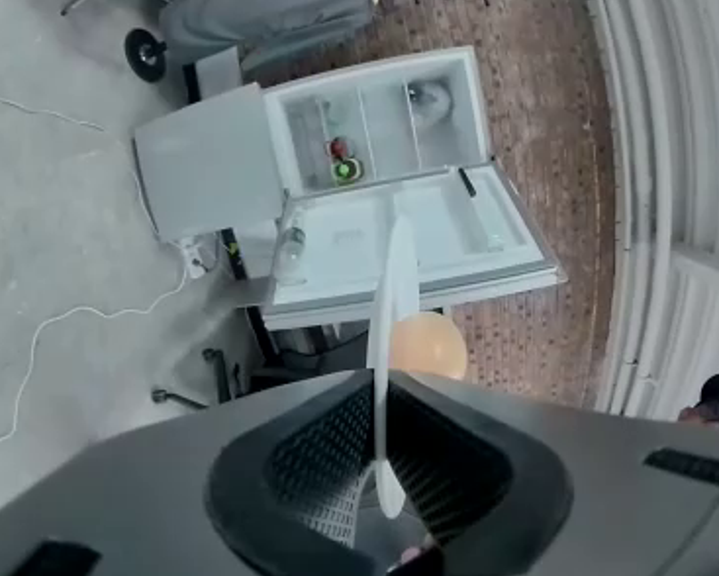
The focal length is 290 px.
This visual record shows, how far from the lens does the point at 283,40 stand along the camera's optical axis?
918mm

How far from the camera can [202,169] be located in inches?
39.79

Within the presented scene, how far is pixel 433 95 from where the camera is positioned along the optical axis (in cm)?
104.6

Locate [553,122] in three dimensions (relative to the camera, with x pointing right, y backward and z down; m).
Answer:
(1.091, -1.272, -0.888)

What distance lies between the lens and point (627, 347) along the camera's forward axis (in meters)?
1.650

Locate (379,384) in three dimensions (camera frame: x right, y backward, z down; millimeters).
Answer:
(7, -107, 35)

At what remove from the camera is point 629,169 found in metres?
1.201

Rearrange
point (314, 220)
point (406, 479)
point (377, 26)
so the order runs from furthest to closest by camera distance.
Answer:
1. point (377, 26)
2. point (314, 220)
3. point (406, 479)

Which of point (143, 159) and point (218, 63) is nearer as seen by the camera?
point (143, 159)

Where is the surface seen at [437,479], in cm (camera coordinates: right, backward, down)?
(2.3, -8.4, 5.9)

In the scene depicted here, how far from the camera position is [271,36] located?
91.2cm

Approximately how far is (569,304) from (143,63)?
286.9 centimetres

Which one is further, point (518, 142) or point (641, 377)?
point (641, 377)

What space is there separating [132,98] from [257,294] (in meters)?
1.153

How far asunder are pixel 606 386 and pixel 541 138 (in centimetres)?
204.1

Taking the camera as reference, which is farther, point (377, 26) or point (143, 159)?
point (377, 26)

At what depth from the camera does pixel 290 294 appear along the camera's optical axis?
0.806 metres

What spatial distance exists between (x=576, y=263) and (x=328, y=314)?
170.1 cm

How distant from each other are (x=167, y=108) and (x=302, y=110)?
0.838 meters

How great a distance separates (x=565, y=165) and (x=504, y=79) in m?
0.617

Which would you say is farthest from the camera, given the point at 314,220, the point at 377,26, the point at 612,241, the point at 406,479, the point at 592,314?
the point at 592,314

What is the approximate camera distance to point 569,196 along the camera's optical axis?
4.739ft

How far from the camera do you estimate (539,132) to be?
1.308m
